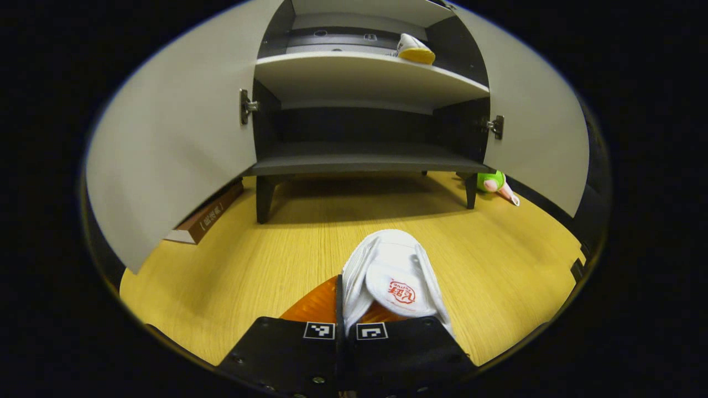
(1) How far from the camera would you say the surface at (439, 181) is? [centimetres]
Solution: 47.7 cm
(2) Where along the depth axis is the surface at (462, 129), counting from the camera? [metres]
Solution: 0.335 m
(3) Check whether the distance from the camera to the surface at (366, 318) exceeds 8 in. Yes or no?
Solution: no
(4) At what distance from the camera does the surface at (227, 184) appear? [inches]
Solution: 6.5 in
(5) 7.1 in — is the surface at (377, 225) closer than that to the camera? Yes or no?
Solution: no
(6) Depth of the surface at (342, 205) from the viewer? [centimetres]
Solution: 35.8 cm
